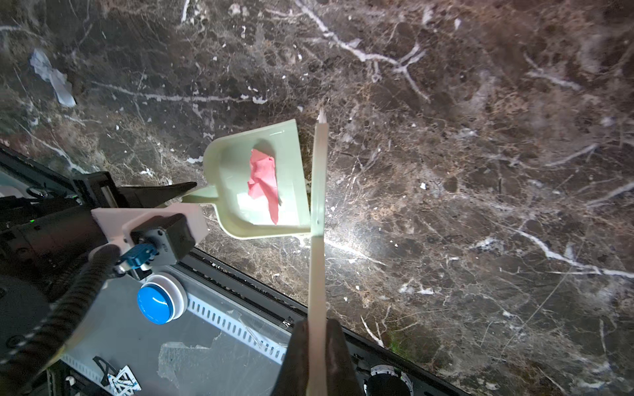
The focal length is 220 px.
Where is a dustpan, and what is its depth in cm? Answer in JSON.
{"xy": [243, 215], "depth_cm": 30.7}
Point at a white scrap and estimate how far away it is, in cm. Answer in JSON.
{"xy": [51, 75], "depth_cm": 34.7}
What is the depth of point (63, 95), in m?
0.362
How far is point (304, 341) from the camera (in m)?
0.080
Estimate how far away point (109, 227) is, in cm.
20.0
